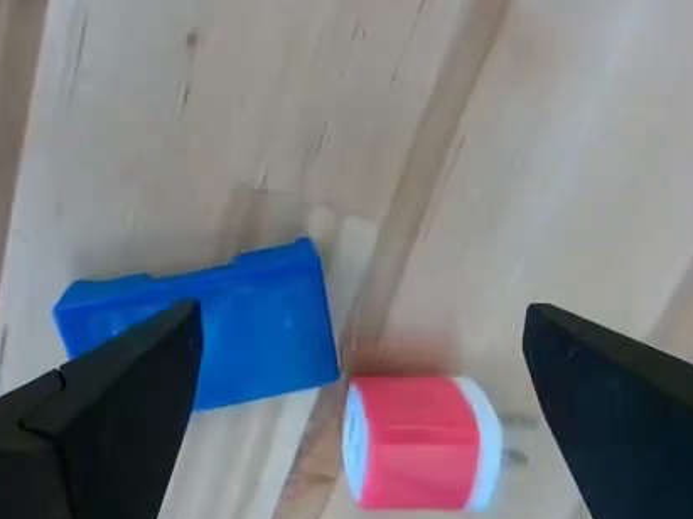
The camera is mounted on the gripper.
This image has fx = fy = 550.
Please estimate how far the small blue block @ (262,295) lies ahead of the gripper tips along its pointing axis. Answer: 1.9 cm
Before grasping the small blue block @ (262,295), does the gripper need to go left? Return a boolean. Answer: true
